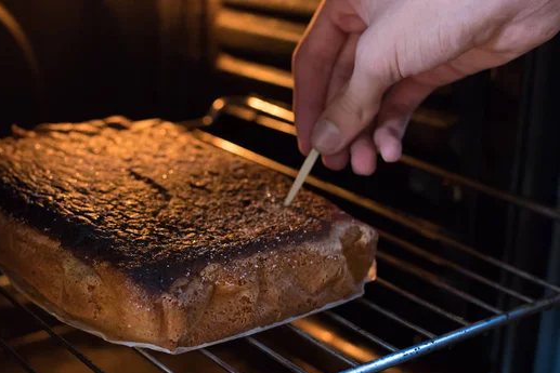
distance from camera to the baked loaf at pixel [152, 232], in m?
0.629 metres
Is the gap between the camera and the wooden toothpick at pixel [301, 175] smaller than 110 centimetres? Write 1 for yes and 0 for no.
1
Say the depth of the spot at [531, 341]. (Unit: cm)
68.2 centimetres
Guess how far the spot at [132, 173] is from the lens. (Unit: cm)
70.4 centimetres
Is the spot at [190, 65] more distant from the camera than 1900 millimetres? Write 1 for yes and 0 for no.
0
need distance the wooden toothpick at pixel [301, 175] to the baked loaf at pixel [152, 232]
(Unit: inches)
3.8 inches
